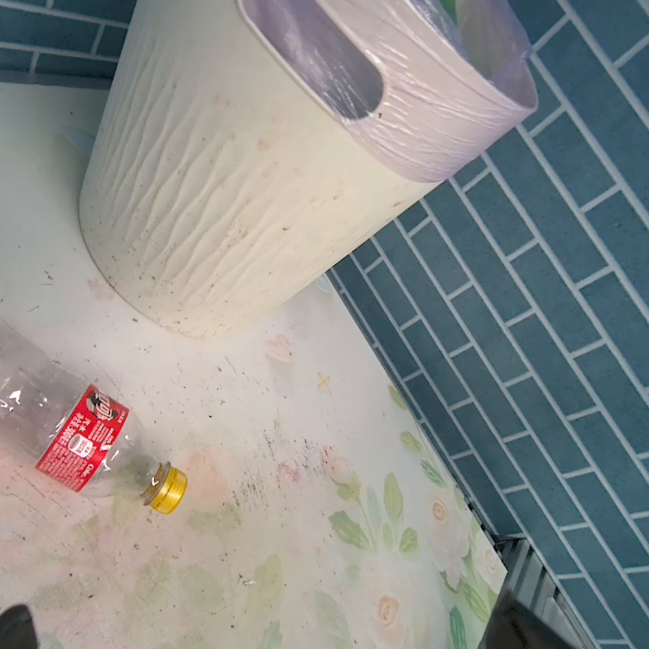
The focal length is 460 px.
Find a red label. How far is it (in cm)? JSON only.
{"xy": [87, 435], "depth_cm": 29.0}
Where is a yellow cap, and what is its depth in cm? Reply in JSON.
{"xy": [169, 478], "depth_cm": 32.8}
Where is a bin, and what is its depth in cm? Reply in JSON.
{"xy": [325, 64], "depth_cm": 23.3}
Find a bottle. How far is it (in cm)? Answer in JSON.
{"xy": [23, 400], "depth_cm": 33.5}
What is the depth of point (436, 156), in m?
0.274
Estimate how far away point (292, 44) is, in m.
0.233
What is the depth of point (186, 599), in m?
0.344
